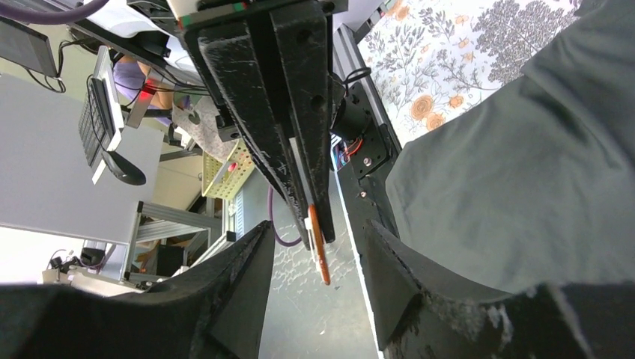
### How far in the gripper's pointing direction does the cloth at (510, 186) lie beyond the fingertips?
14.4 cm

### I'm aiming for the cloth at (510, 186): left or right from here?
Right

